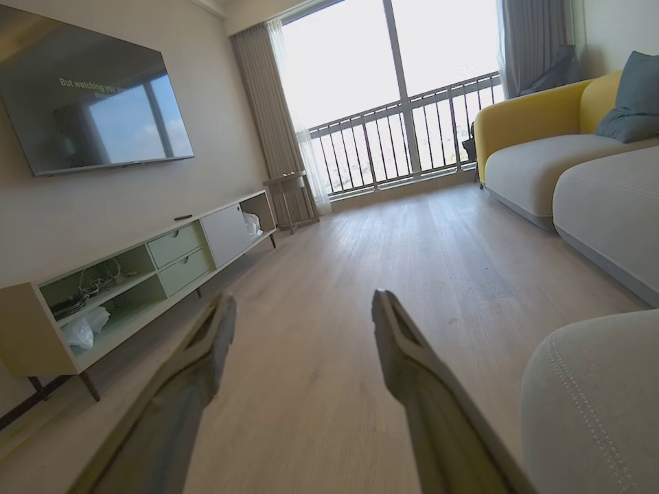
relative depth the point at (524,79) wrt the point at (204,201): 1.4 ft
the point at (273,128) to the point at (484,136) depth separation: 2.8 ft
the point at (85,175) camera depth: 5.1 ft
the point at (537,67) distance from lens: 9.2 ft
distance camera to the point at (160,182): 6.6 ft
